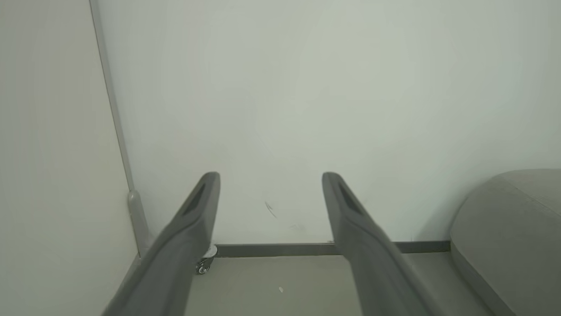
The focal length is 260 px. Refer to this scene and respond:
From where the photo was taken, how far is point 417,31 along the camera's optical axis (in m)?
0.501

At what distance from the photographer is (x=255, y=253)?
733 mm

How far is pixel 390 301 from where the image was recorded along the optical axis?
0.068 metres

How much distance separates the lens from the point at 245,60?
1.647 ft

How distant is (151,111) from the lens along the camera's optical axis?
20.99 inches

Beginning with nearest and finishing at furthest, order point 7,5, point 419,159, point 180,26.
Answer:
point 7,5 < point 180,26 < point 419,159

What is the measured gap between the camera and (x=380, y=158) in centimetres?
63.8

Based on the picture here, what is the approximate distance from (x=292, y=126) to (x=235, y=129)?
4.99 inches

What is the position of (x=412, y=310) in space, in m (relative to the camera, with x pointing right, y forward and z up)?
(0.032, 0.063, -0.037)

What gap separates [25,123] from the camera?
11.53 inches

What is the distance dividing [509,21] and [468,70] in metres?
0.121

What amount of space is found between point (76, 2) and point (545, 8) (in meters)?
0.870

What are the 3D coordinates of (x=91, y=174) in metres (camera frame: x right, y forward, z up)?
(-0.324, 0.432, -0.028)

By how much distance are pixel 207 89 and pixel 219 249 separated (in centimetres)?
44.1

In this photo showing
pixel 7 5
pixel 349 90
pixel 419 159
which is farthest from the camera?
pixel 419 159

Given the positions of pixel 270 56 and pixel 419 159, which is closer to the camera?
pixel 270 56

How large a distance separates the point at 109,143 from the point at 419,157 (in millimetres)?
691

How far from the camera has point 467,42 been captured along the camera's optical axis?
0.516 meters

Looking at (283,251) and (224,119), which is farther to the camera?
(283,251)

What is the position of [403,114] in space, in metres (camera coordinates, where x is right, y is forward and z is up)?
(0.282, 0.585, 0.100)

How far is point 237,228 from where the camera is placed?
2.322ft

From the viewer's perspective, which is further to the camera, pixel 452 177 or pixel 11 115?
pixel 452 177

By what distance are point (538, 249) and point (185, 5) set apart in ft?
2.673
